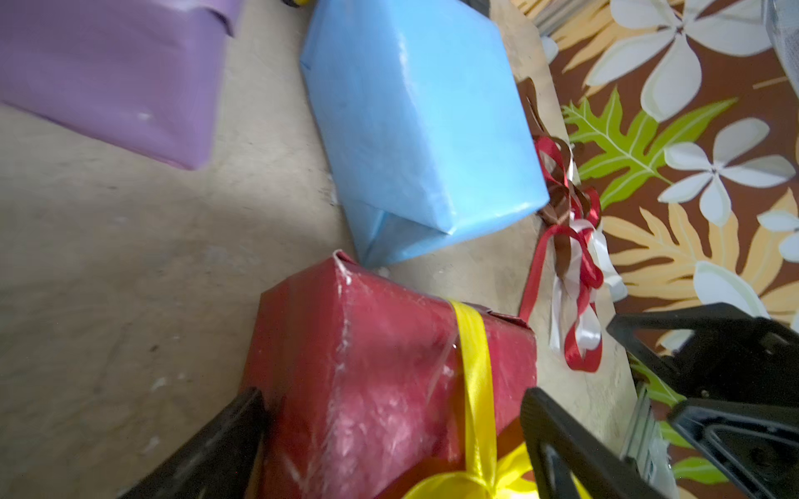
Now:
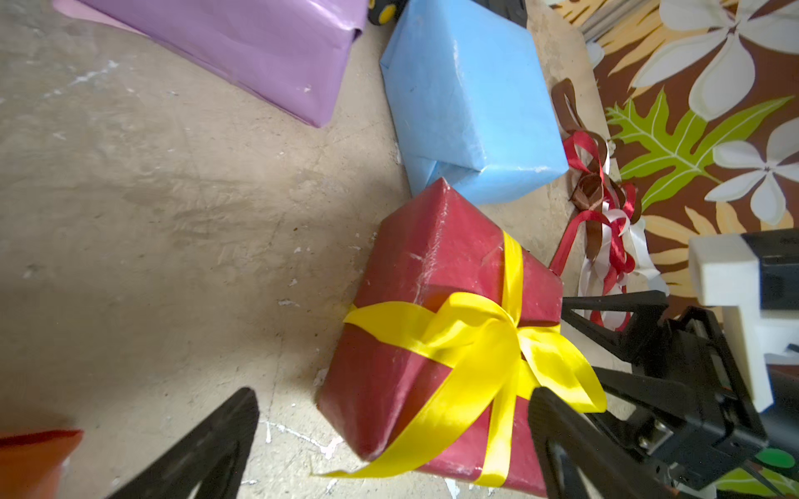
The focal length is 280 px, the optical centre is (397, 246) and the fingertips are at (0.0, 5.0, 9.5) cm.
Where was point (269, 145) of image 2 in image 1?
[91, 210]
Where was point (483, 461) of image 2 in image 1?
out of view
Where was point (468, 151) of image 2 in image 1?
[429, 204]
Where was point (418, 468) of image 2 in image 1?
out of view
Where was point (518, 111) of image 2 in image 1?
[490, 134]
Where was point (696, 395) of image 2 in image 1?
out of view
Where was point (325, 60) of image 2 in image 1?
[163, 66]
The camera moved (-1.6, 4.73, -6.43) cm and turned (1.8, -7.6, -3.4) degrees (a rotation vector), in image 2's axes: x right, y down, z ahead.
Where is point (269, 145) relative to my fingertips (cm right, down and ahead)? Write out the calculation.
Match in image 1: (91, 210)
Lens distortion: small
Corrected for the turn = (91, 210) rotated by (-1.8, 7.6, 3.4) degrees = (166, 208)
Parallax in x = 166 − 269 = -103 px
Pixels from centre = 166 − 397 = -231 px
Depth = (focal length × move right − pixels from centre × move ahead) / parallax = (280 × (-1.6) − (-231) × (-6.43)) / (-103) = (-448 − 1485.33) / (-103) = -1933.33 / (-103) = 18.8 cm
Right of the camera ≈ -8.6 cm
Down from the camera ≈ -6.4 cm
Offset = (right, down, depth) − fingertips = (-8.6, -6.4, 18.8) − (0.0, 5.0, 9.5) = (-8.6, -11.4, 9.3) cm
Would closing now pinch that exact spot? no
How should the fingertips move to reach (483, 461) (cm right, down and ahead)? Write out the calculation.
Match in image 1: out of view, so can't triangulate
Depth ≈ 13.7 cm
Right of the camera ≈ 4.2 cm
Down from the camera ≈ 9.9 cm
Offset = (right, down, depth) − fingertips = (4.2, 9.9, 13.7) − (0.0, 5.0, 9.5) = (4.2, 4.9, 4.2) cm
Would closing now pinch that exact spot? no
